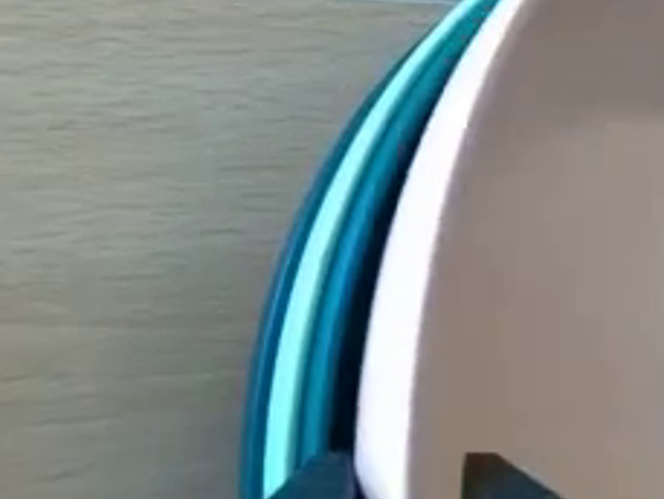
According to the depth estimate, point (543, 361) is sixteen centimetres from the camera.
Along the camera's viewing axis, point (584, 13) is fifteen centimetres out.
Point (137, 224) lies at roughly sixteen centimetres from the camera.
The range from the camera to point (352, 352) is twelve centimetres.
